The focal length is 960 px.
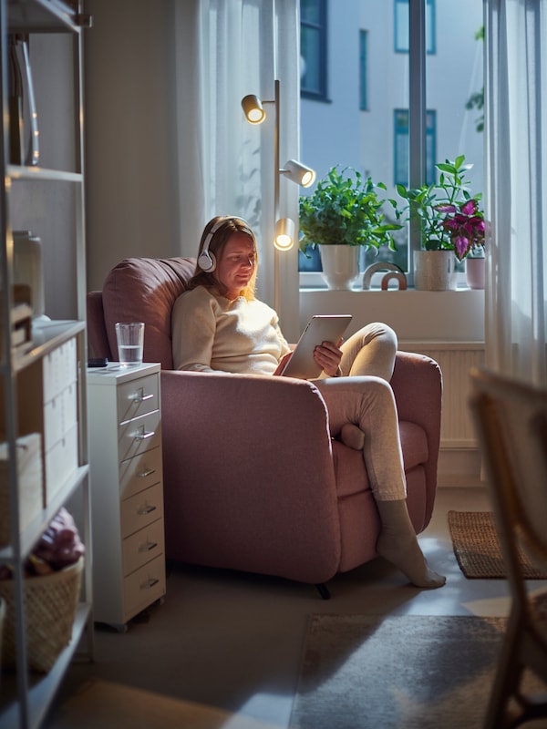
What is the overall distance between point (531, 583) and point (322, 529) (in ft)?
2.29

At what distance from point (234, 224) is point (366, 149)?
141cm

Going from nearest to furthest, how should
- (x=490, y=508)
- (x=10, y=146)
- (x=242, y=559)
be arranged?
1. (x=10, y=146)
2. (x=242, y=559)
3. (x=490, y=508)

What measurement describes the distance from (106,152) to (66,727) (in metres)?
2.62

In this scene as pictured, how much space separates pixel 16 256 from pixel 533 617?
119cm

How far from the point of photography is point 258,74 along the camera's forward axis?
3.87m

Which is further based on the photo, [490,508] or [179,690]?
[490,508]

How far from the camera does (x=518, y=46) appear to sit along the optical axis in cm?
384

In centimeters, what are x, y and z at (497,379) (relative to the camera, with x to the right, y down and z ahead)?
(33, 2, 143)

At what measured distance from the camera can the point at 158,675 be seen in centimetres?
224

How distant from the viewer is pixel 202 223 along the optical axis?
3.88 metres

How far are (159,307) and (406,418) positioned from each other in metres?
0.90

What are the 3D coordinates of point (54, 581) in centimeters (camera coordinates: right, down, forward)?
(-46, 46, 201)

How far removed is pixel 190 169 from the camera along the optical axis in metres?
3.88

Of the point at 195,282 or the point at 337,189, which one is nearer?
the point at 195,282

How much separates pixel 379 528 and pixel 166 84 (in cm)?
215

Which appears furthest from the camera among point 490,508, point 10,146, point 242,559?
point 490,508

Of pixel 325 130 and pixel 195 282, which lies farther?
pixel 325 130

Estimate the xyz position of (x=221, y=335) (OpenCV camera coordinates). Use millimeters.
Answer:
(-168, -94, 3111)

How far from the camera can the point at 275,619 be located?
259cm

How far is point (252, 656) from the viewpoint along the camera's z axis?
7.71 feet

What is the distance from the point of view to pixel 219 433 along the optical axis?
9.00 feet

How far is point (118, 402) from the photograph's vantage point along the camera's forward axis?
2.45m
